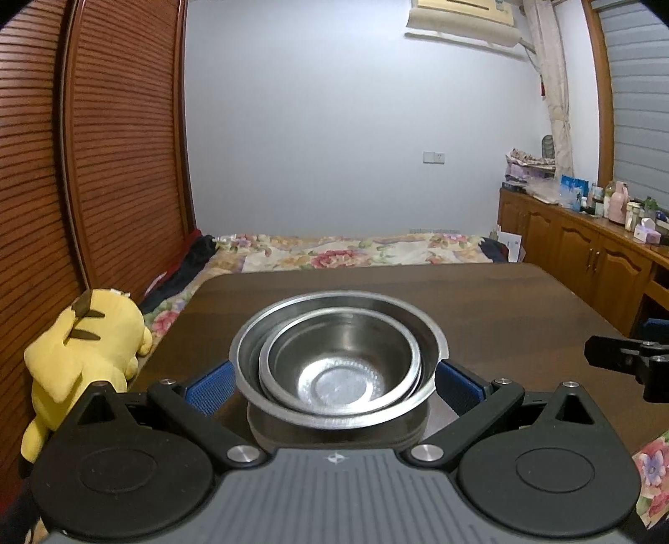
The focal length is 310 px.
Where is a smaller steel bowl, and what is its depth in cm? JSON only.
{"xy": [330, 361], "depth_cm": 27.8}
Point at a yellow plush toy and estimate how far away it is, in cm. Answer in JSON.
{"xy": [94, 340], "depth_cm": 50.8}
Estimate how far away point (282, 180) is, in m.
2.06
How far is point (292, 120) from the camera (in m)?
1.87
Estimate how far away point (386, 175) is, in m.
2.06
